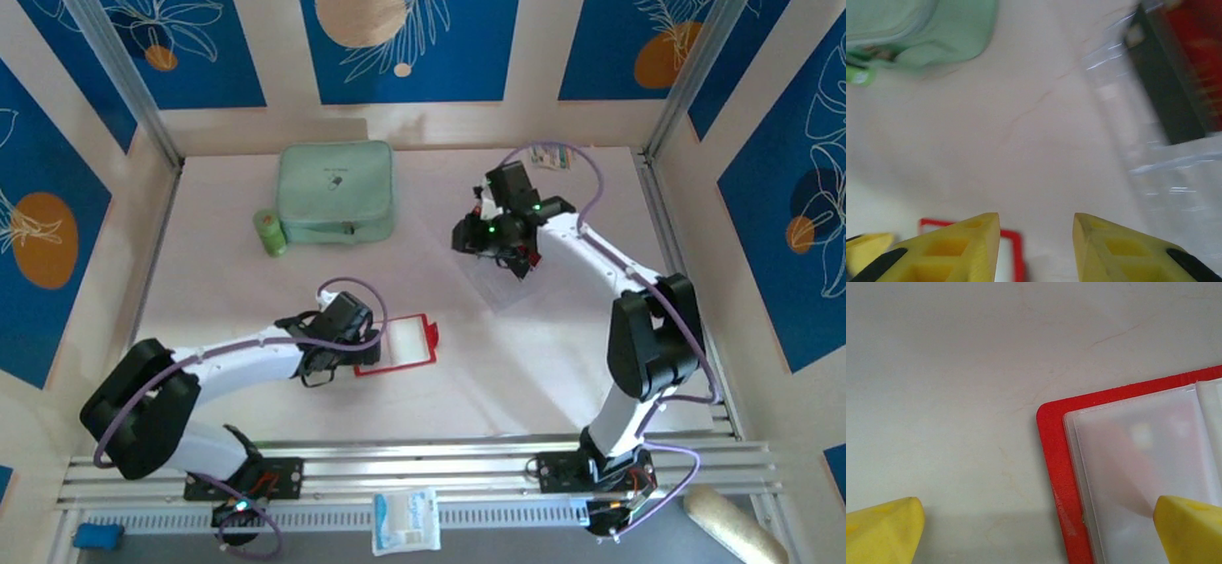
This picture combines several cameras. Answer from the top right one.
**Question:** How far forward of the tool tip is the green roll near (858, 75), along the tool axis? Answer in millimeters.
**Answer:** about 284 mm

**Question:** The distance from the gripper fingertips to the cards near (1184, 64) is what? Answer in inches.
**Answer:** about 4.4 in

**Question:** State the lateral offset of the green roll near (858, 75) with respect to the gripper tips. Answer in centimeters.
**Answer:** left: 27.0 cm

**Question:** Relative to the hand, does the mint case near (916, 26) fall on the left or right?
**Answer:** left

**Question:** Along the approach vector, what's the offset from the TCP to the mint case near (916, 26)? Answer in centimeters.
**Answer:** about 15.0 cm

